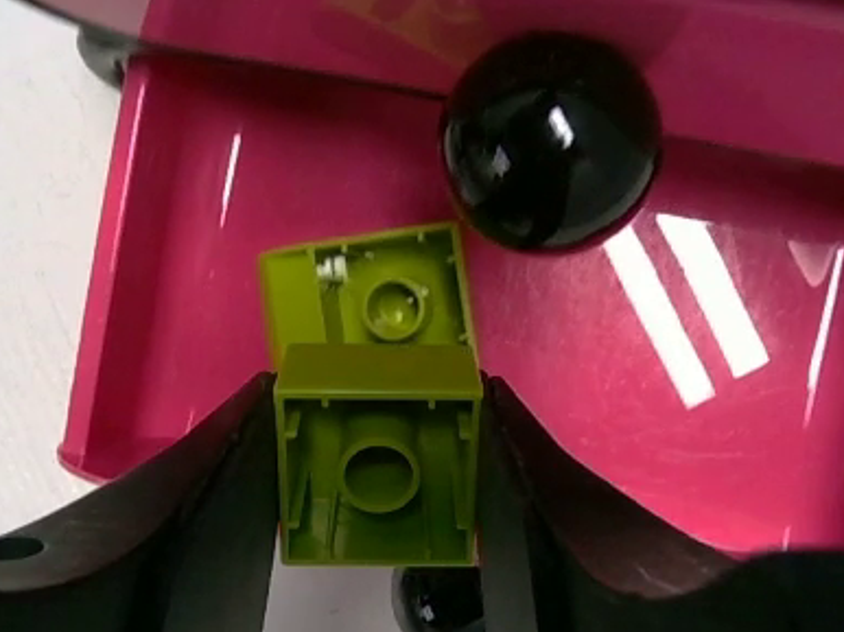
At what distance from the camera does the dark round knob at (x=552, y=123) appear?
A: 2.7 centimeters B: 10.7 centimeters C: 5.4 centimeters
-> B
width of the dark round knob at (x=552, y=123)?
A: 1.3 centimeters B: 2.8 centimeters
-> B
